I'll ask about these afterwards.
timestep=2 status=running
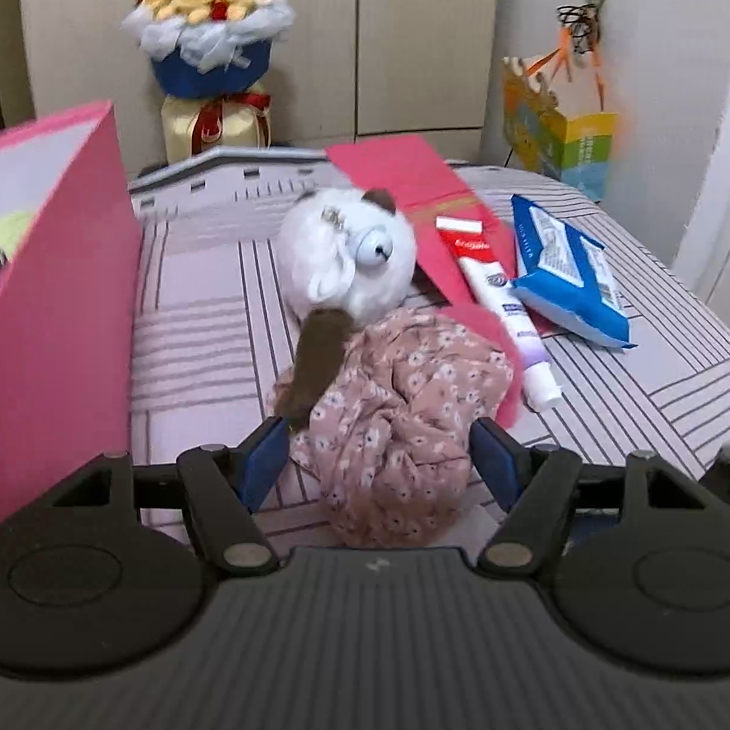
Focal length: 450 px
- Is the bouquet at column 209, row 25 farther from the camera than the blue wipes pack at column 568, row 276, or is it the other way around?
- The bouquet
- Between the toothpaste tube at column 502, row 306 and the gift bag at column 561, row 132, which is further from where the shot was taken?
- The gift bag
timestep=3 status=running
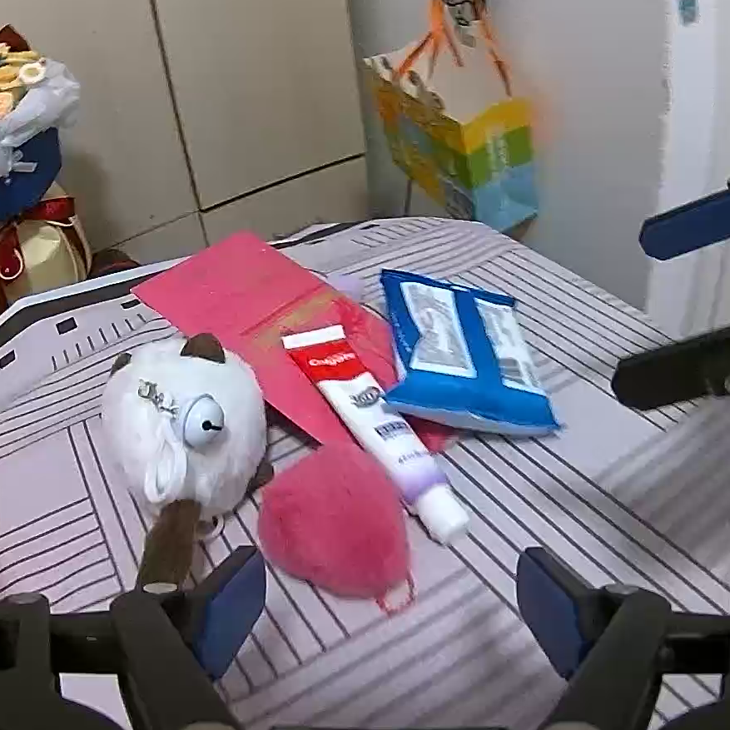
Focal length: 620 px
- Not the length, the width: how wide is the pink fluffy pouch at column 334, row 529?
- 2.4 inches
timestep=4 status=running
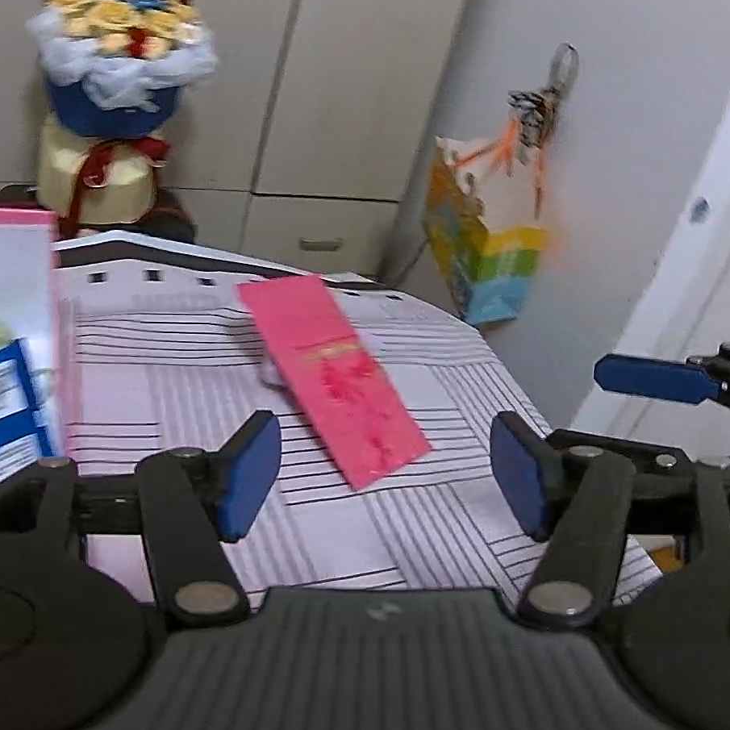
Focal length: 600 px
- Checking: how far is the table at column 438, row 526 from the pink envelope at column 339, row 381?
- 5.2 inches
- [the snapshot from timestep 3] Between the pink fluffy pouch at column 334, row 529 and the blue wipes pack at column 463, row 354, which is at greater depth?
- The blue wipes pack
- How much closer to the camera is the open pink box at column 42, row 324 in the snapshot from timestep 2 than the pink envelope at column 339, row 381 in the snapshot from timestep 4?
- 13.5 inches
